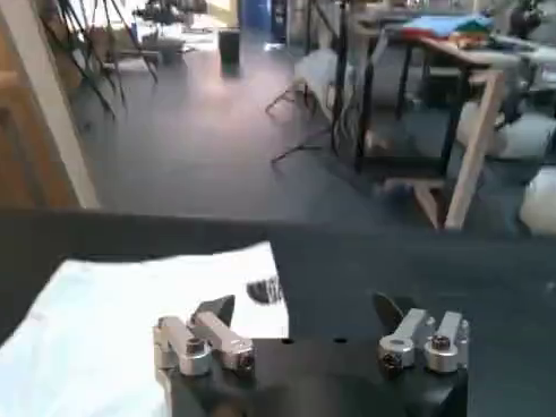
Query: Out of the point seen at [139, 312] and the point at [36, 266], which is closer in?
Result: point seen at [139, 312]
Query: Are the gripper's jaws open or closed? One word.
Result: Open
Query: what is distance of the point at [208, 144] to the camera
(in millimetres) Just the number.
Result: 2709
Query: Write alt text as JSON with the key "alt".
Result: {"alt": "View over a gripper with metal linkages toward a white item on a dark surface, with a grey-floored workspace behind"}
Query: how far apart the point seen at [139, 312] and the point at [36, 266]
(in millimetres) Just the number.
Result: 118
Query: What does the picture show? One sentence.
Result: A robot gripper is held over a dark surface with a white sheet-like item on it, with a blurry, cluttered workspace with tables and tripod-like stands in the background.
